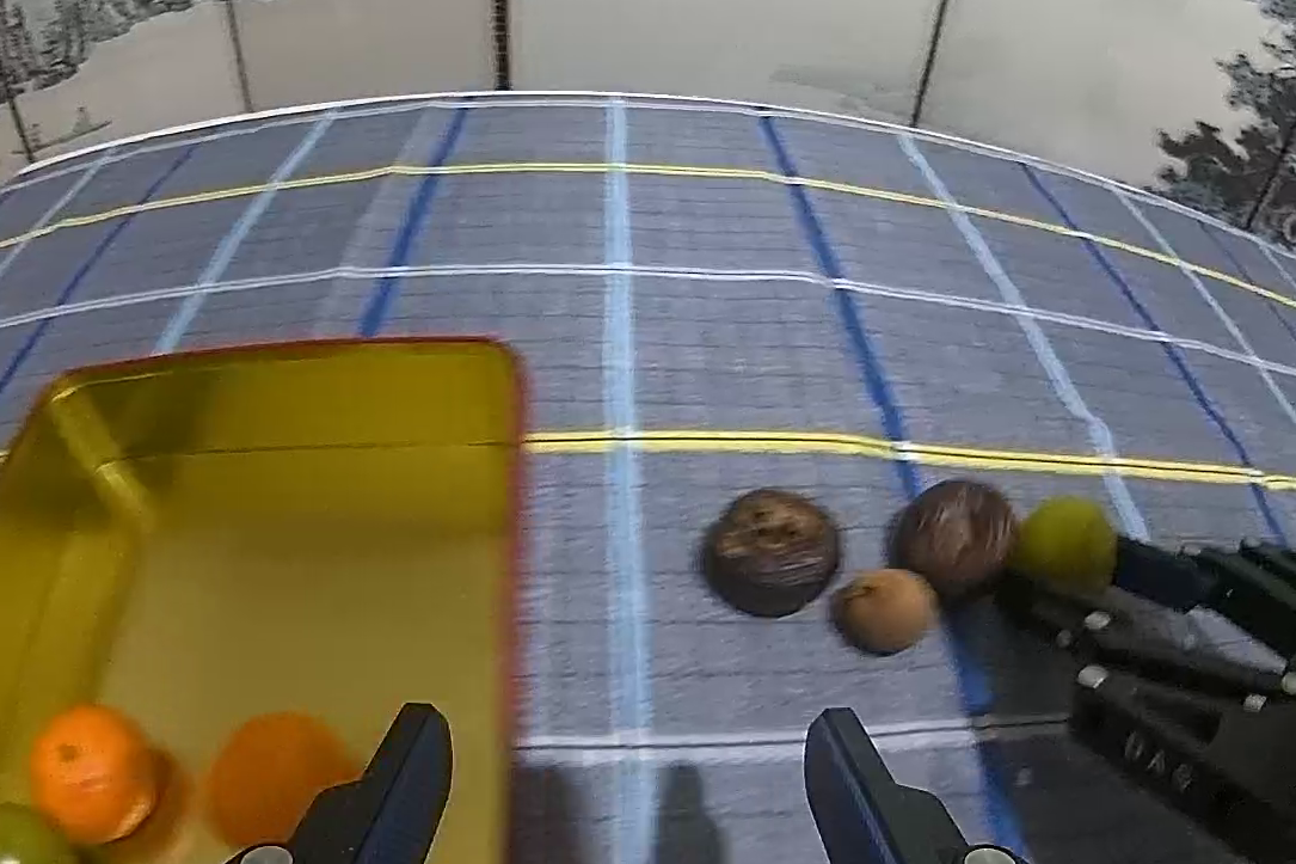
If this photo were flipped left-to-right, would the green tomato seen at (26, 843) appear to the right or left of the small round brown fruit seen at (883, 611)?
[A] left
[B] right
[B] right
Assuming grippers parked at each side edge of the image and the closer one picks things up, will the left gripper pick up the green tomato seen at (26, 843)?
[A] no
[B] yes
[B] yes
